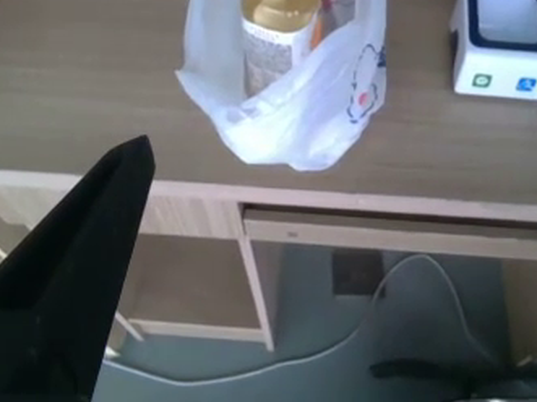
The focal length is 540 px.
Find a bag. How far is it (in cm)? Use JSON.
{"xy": [292, 125], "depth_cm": 42.0}
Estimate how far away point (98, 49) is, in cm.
60.3
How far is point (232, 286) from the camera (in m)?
1.081
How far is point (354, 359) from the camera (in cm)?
110.0
